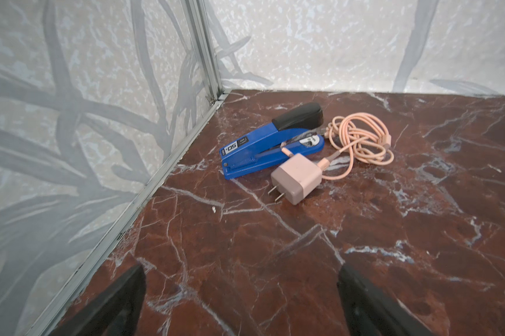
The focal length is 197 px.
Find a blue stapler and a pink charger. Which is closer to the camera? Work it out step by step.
Blue stapler: at (265, 148), depth: about 26.1 cm
Pink charger: at (295, 178), depth: about 22.3 cm
Depths: 22.3 < 26.1
Closer: pink charger
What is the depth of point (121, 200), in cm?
32.7
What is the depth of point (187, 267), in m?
0.20
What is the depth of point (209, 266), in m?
0.20
